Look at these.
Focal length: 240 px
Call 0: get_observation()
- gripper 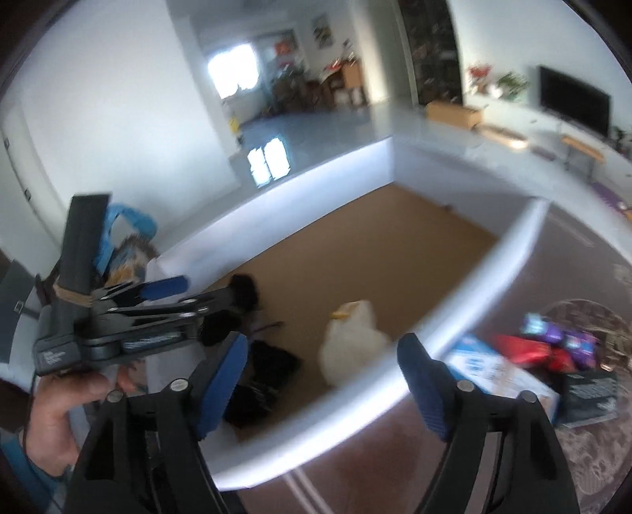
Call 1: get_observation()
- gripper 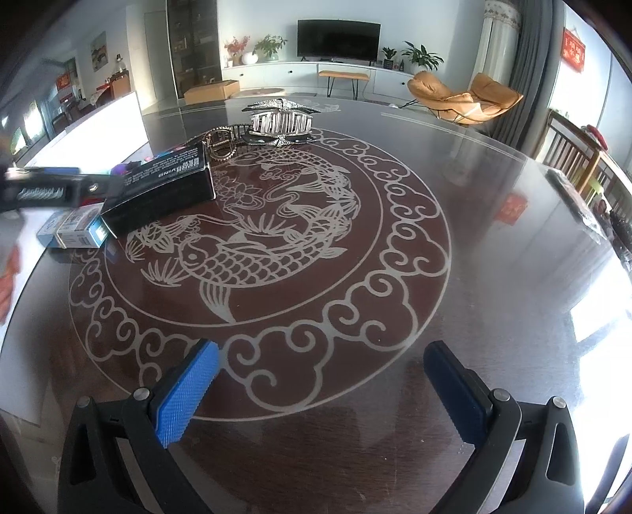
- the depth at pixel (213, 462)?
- 8.1 cm.
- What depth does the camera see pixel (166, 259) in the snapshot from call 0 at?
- 30.0 cm.
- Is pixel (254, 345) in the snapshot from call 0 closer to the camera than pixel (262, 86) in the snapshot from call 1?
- Yes.
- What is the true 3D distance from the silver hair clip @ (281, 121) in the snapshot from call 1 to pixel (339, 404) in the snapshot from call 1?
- 25.5 cm.
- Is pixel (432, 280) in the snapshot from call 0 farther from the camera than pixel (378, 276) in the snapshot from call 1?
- Yes.
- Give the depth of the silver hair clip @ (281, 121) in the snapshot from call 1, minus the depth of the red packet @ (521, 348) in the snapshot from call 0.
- 5.2 cm.
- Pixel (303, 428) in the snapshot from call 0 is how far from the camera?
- 12.5 cm.
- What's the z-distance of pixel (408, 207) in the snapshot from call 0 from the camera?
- 39.8 cm.
